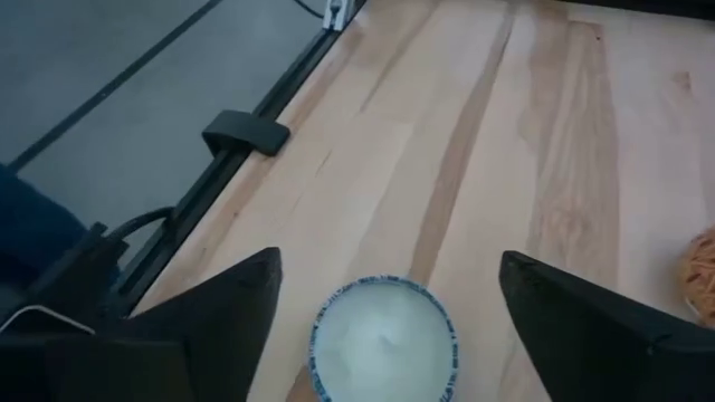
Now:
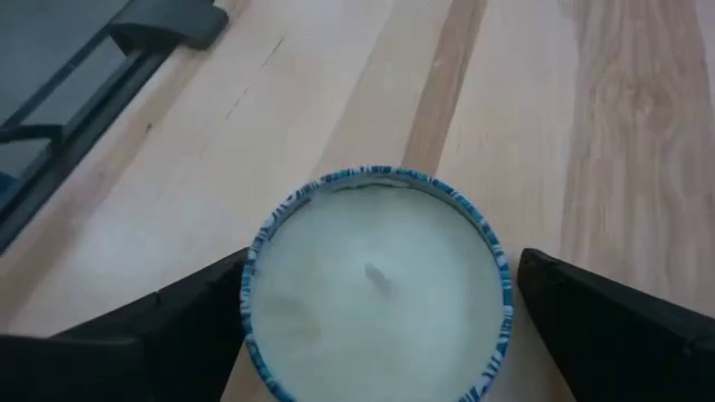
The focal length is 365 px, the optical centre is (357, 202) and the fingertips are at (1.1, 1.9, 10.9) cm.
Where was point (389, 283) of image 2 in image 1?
[393, 346]
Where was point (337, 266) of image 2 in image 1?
[363, 333]
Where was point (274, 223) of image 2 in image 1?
[329, 305]
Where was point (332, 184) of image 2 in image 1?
[364, 283]
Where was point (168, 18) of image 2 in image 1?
[245, 132]
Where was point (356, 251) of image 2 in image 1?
[375, 325]
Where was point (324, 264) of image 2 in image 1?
[356, 331]
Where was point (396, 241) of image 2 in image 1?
[398, 321]
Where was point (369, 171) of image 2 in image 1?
[386, 279]
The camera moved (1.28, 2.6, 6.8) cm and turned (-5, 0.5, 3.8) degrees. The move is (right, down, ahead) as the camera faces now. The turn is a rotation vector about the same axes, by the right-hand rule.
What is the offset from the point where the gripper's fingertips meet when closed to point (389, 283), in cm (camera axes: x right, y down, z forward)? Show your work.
In image 1: (393, 346)
Lens distortion: small
With the camera's turn undone = (393, 346) rotated by (5, -0.5, -3.8) degrees = (397, 308)
Parallax in y = 308 - 283 = 25 px
Pixels from centre = 308 - 202 = 106 px
Depth = (focal length * move down - pixels from centre * move ahead) / parallax = (365 * 2.6 - 106 * 6.8) / 25 = (949 - 720.8) / 25 = 228.2 / 25 = 9.1 cm
Right of the camera = (x - centre x) * depth / focal length = (389 - 357) * 9.1 / 365 = 0.8 cm
Down from the camera = (y - centre y) * depth / focal length = (283 - 202) * 9.1 / 365 = 2.0 cm
Offset = (right, down, depth) - fingertips = (0.8, 2.0, 9.1) - (1.1, 1.9, 10.9) = (-0.3, 0.1, -1.8) cm
Is that point where the fingertips would close? yes
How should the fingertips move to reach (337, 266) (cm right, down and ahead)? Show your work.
In image 1: (363, 333)
Lens distortion: small
With the camera's turn undone = (363, 333) rotated by (5, -0.5, -3.8) degrees = (367, 297)
Parallax in y = 297 - 266 = 31 px
Pixels from centre = 297 - 202 = 95 px
Depth = (focal length * move down - pixels from centre * move ahead) / parallax = (365 * 2.6 - 95 * 6.8) / 31 = (949 - 646) / 31 = 303 / 31 = 9.8 cm
Right of the camera = (x - centre x) * depth / focal length = (337 - 357) * 9.8 / 365 = -0.5 cm
Down from the camera = (y - centre y) * depth / focal length = (266 - 202) * 9.8 / 365 = 1.7 cm
Offset = (right, down, depth) - fingertips = (-0.5, 1.7, 9.8) - (1.1, 1.9, 10.9) = (-1.6, -0.2, -1.1) cm
Is that point where the fingertips would close? yes
